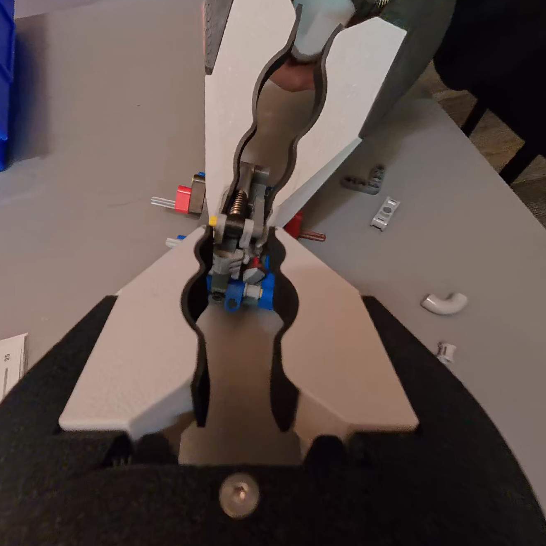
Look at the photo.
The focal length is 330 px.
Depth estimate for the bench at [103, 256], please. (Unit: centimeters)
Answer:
~19 centimeters
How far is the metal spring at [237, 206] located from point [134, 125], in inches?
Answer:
~6 inches
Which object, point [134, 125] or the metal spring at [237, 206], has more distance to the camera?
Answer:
point [134, 125]
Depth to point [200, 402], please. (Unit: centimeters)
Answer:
~7 centimeters
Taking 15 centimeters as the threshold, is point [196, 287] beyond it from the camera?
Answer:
nope
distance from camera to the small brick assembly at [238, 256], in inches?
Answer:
~6 inches
